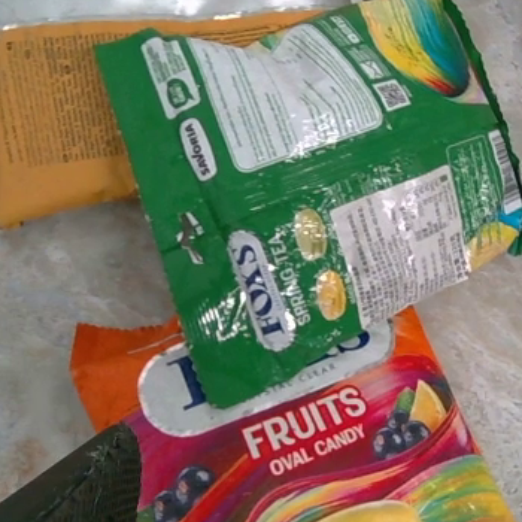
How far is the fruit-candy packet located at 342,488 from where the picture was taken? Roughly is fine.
0.19 m
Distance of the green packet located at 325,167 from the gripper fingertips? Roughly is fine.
0.13 m
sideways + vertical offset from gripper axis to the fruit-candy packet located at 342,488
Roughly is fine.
right 0.00 m, down 0.09 m
